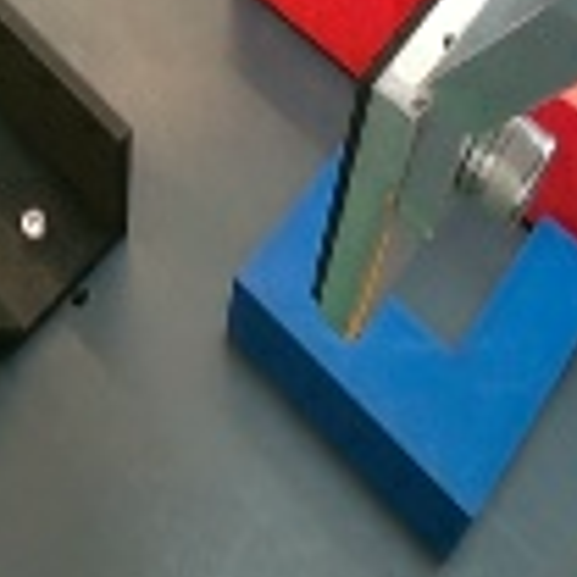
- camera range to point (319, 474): 32.2 centimeters.
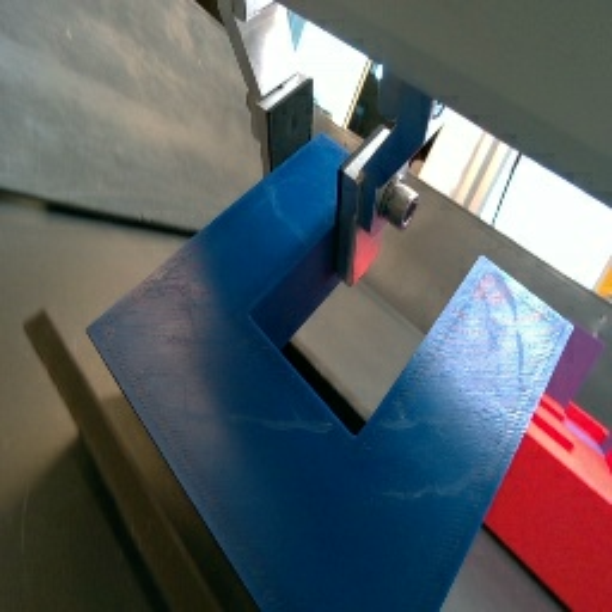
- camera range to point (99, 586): 10.1 centimeters.
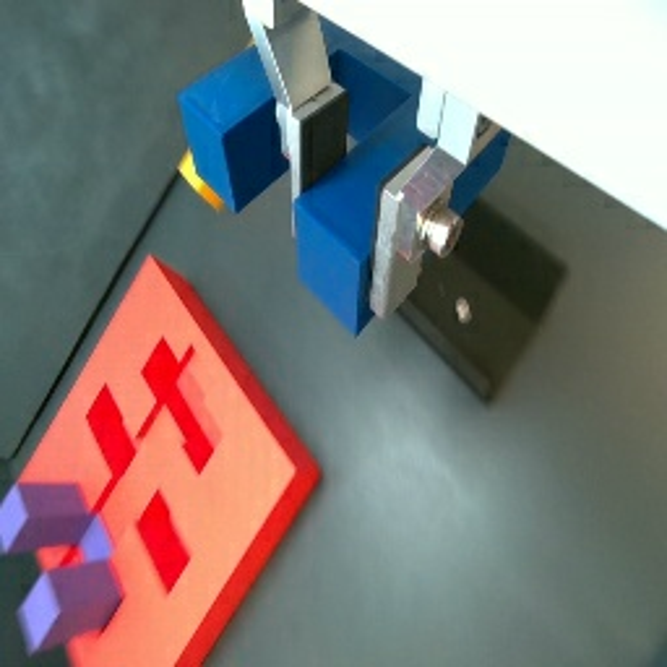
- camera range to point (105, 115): 45.0 centimeters.
